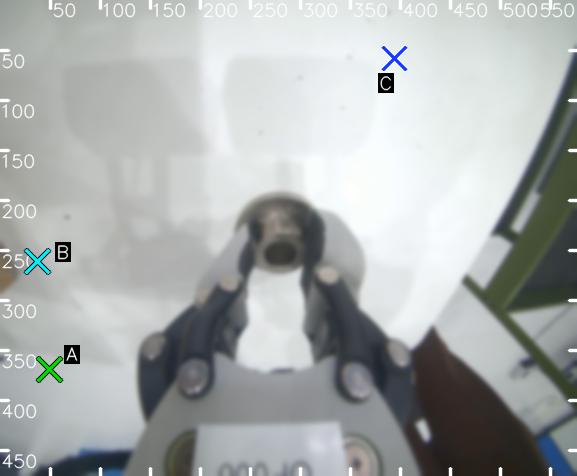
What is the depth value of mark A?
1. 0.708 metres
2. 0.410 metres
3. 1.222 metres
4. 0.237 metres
4
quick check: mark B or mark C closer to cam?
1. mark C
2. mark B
1
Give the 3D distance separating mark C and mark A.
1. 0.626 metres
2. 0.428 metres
2
